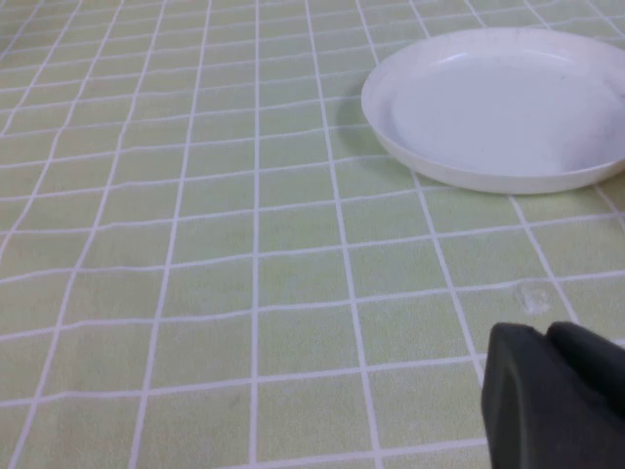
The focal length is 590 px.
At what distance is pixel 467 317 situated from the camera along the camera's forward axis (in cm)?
27.1

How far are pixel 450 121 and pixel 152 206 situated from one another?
0.659 feet

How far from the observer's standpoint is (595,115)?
37.7 cm

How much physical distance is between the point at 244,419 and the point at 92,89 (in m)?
0.364

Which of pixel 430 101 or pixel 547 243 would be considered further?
pixel 430 101

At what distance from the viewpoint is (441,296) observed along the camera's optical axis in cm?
28.2

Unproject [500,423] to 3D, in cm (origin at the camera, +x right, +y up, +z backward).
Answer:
(3.3, -3.1, -10.2)

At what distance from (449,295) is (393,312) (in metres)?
0.029

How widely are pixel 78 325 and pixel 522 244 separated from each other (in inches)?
8.95

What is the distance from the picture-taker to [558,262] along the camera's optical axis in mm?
289

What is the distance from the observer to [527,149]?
360 millimetres

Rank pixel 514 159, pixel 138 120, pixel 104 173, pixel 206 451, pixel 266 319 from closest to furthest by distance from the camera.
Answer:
1. pixel 206 451
2. pixel 266 319
3. pixel 514 159
4. pixel 104 173
5. pixel 138 120

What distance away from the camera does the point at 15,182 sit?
0.407m

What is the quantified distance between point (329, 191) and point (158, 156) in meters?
0.131

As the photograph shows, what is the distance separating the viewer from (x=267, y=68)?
491mm

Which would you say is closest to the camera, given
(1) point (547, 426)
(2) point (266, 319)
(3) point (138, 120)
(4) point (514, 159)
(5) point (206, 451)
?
(1) point (547, 426)

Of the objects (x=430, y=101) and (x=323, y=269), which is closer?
(x=323, y=269)

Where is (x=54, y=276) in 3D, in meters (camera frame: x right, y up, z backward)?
(-0.141, -0.019, -0.328)

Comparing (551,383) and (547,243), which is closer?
(551,383)

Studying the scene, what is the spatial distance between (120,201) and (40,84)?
0.727 feet

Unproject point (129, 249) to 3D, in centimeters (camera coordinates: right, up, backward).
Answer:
(-10.2, -0.4, -33.7)

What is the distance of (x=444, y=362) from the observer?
25.4 cm

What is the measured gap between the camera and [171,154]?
40.9cm
